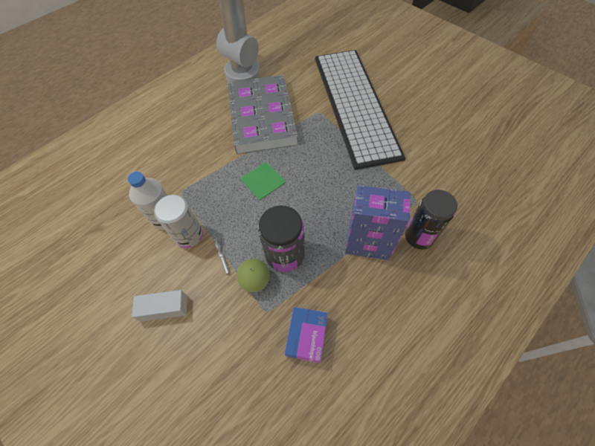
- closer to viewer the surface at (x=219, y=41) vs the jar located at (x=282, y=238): The jar located at (x=282, y=238)
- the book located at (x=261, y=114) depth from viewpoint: 910 mm
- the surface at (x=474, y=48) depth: 1065 mm
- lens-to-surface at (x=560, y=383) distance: 1393 mm
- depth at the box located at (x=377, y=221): 608 mm
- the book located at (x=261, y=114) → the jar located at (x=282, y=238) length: 434 mm
